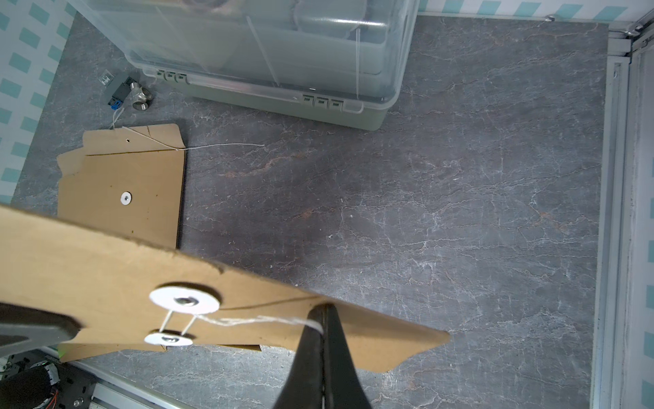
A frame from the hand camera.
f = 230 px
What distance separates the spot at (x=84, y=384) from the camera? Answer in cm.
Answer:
41.0 cm.
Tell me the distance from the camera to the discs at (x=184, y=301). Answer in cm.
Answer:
8.8 cm.
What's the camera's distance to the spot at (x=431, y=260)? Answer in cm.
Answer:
36.0 cm.
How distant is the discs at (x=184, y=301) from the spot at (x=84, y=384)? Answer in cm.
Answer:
56.3 cm.
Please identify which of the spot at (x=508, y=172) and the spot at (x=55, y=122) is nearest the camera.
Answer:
The spot at (x=508, y=172).
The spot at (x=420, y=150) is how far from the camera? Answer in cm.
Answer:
38.7 cm.
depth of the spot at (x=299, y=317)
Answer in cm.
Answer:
10.0 cm.
